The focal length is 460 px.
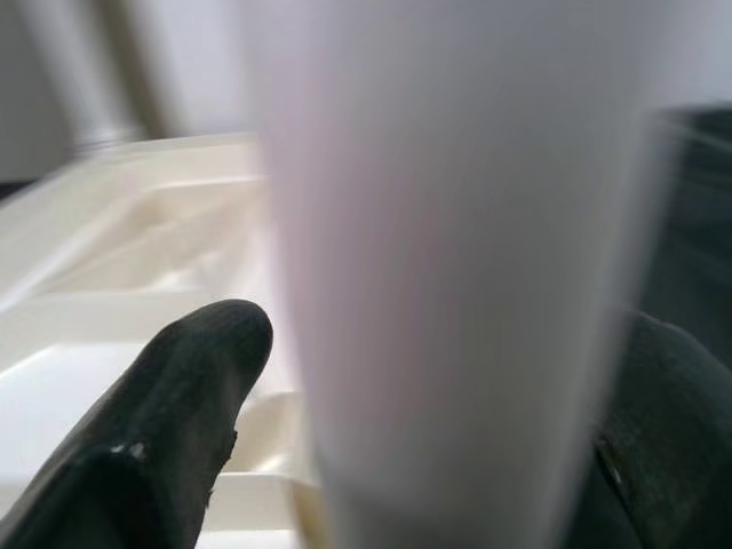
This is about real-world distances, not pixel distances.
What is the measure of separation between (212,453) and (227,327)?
0.87 inches

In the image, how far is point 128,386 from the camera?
0.209 ft

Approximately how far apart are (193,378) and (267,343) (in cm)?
2.8

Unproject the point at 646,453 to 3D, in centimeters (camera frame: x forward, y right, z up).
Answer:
(6.8, 4.1, -2.7)

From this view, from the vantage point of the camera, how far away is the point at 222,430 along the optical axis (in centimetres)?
7.2

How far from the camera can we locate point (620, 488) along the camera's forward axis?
75mm

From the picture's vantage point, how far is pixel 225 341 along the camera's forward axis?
79 mm

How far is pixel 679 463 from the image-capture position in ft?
0.21

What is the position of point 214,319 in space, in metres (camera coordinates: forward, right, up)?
(0.085, -0.028, -0.010)

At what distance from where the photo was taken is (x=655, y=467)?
0.07 m

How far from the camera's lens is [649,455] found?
67 millimetres

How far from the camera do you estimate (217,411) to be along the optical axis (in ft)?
0.23

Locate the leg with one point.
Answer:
[458, 287]
